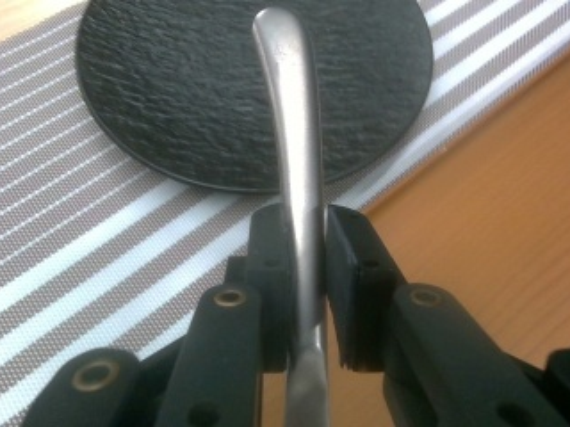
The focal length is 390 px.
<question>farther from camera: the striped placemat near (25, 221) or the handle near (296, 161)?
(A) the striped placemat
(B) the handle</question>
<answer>A</answer>
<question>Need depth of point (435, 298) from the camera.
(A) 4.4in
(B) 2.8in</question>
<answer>B</answer>
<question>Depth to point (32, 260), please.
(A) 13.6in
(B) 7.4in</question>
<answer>B</answer>
